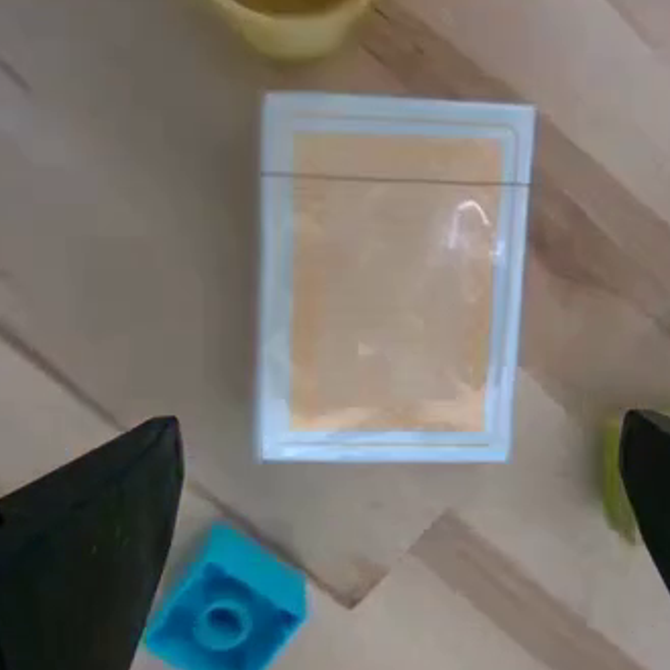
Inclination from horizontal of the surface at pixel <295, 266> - 1°
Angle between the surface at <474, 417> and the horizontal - 1°
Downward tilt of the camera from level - 81°
